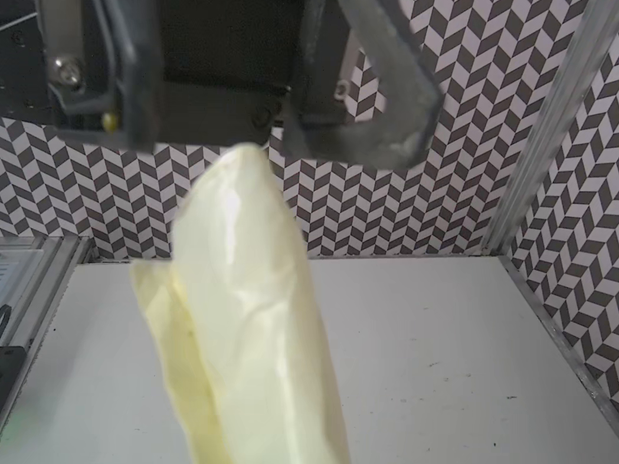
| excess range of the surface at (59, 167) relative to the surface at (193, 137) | 43.8 centimeters |
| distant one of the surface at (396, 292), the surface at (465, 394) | The surface at (396, 292) |
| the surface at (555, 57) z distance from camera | 58.0 centimeters |
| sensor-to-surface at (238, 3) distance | 13.1 centimeters |
